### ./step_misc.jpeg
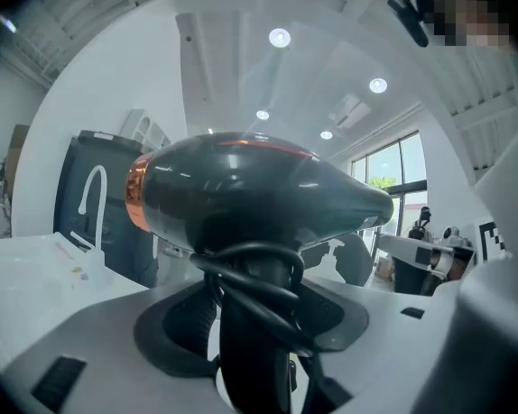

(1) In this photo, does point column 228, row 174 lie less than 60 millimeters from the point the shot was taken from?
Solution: No.
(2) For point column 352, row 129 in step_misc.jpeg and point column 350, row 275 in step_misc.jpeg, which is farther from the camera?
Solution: The more distant is point column 352, row 129 in step_misc.jpeg.
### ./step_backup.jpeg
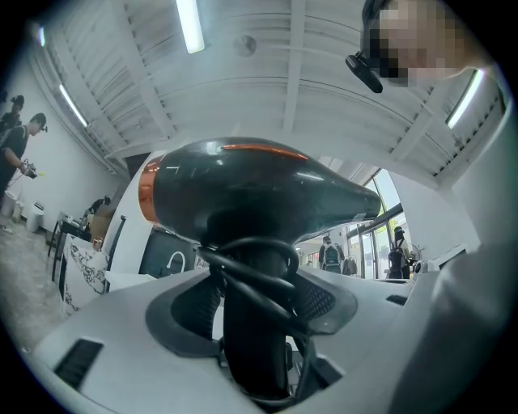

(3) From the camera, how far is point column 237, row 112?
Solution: It's about 1379 millimeters away.
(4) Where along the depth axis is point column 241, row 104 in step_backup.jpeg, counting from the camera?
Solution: It's roughly 1283 millimeters from the lens.
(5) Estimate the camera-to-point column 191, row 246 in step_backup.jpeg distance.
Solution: Point column 191, row 246 in step_backup.jpeg sits about 1300 millimeters away.
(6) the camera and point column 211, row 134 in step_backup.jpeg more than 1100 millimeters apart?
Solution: Yes.
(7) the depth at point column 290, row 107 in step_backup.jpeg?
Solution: 1110 millimeters.
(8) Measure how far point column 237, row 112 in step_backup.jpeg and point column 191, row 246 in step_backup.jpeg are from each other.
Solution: Straight line: 1828 millimeters.
